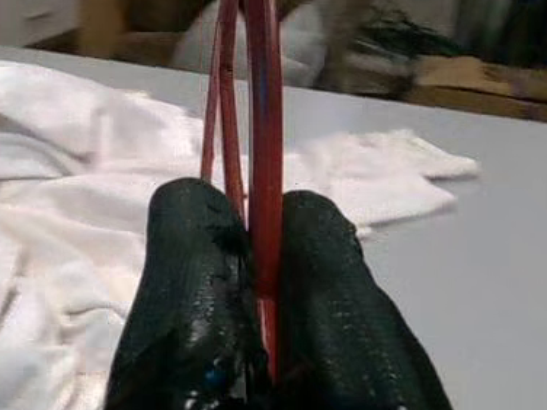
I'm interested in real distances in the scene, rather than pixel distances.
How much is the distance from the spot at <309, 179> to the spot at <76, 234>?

Approximately 0.205 m

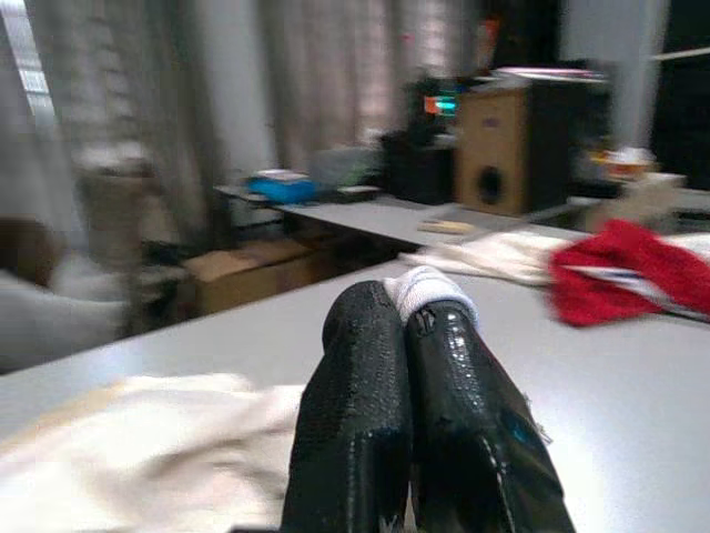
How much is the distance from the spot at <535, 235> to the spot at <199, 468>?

Approximately 0.769 m

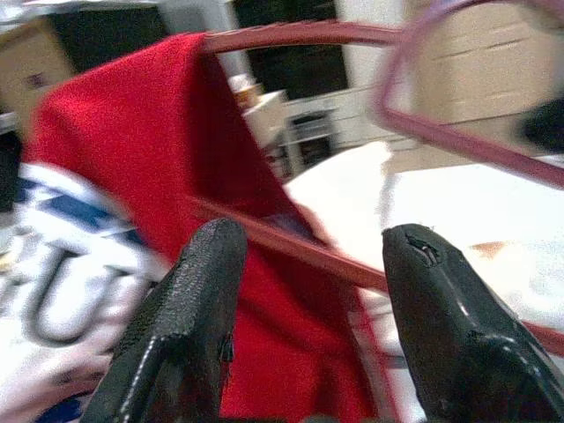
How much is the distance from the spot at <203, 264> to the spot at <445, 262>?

Approximately 0.050 m

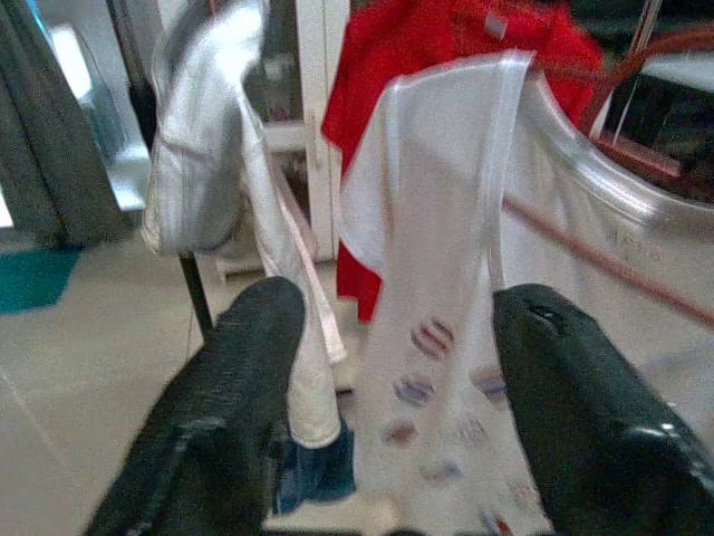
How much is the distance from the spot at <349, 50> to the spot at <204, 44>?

Approximately 0.258 m

